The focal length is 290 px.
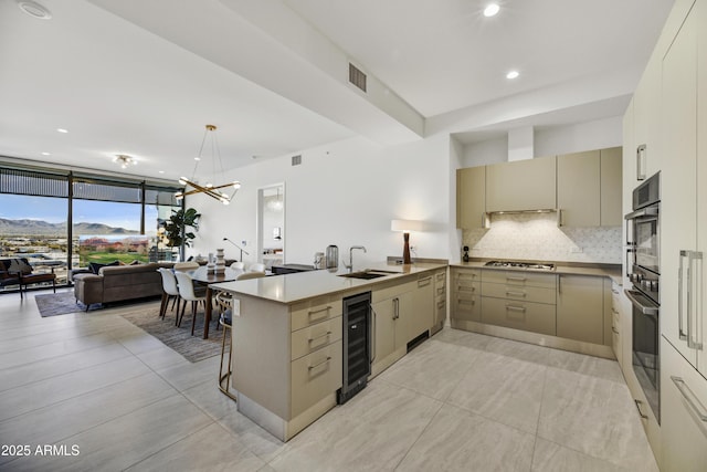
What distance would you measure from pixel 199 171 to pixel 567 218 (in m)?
8.32

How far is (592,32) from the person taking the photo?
2.43 m

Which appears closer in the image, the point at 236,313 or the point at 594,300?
the point at 236,313

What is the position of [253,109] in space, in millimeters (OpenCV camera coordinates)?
(-1388, -1748, 4008)

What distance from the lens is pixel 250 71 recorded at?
2457 mm

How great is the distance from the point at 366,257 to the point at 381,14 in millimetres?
3426

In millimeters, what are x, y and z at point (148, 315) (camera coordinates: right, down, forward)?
(-3419, 1327, 4816)

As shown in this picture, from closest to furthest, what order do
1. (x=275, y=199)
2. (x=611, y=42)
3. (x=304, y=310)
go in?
(x=304, y=310) < (x=611, y=42) < (x=275, y=199)

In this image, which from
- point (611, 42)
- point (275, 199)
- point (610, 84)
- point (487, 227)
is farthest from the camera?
point (275, 199)

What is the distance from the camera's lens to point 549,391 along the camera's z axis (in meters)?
2.43

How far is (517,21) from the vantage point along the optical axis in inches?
90.9

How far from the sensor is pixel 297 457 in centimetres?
171

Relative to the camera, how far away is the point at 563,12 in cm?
221

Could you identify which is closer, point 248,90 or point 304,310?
point 304,310

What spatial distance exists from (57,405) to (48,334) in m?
2.39

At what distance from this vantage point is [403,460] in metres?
1.69

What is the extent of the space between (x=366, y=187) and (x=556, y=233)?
282 centimetres

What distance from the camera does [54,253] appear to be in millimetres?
7227

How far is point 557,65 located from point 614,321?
264cm

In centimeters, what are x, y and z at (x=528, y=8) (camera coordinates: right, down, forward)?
(132, -171, 217)

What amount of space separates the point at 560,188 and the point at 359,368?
3.14m

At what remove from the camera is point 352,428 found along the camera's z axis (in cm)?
197
